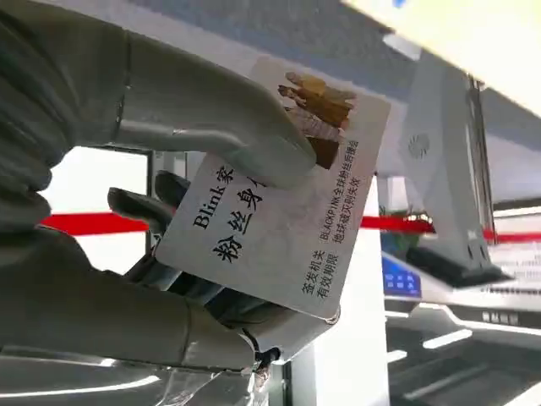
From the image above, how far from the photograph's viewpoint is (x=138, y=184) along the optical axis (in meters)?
3.124

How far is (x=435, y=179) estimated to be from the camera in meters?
1.290

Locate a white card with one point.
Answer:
(280, 220)

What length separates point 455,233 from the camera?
1234 mm

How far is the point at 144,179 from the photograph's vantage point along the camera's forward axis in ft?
10.357

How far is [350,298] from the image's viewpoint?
3.674m

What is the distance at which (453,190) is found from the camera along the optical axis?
125.7cm
